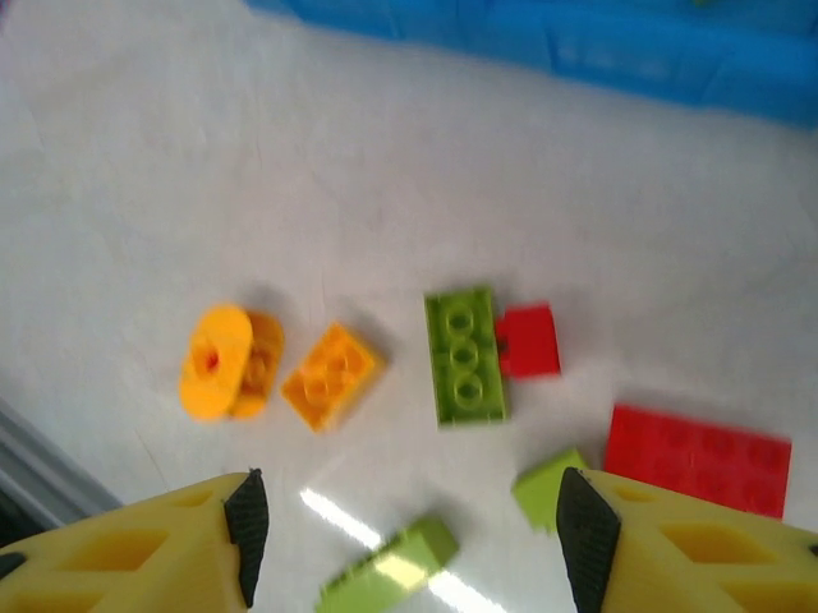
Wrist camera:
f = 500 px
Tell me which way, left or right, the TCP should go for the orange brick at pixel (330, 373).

Left, I think.

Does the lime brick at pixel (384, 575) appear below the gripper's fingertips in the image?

Yep.

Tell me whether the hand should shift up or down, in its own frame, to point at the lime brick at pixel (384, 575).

To aim directly at the lime brick at pixel (384, 575), the end effector must shift, in its own frame, down.

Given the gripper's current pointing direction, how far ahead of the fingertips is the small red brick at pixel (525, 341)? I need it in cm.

11.9 centimetres more.

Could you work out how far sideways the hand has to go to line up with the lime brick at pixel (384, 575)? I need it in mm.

10 millimetres to the left, more or less.

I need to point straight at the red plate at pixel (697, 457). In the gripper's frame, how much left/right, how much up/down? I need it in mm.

To line the gripper up with the red plate at pixel (697, 457) in its own frame, it should move 115 millimetres to the right and 68 millimetres down.

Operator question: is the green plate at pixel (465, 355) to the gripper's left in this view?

Nope.

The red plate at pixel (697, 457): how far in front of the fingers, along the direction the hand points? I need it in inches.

That'd be 3.3 inches.

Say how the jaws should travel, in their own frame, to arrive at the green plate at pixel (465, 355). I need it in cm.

The hand-frame displacement from the fingertips to the green plate at pixel (465, 355) is 2.7 centimetres to the right, 5.1 centimetres down and 13.2 centimetres forward.

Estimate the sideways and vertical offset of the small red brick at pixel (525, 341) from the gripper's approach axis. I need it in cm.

Move the gripper 5.0 centimetres to the right and 3.5 centimetres down.

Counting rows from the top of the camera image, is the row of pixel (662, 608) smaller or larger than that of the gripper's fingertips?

The row number is larger for pixel (662, 608).

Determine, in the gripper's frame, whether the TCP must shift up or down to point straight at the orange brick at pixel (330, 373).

In gripper coordinates, pointing straight at the orange brick at pixel (330, 373) requires the gripper to move down.

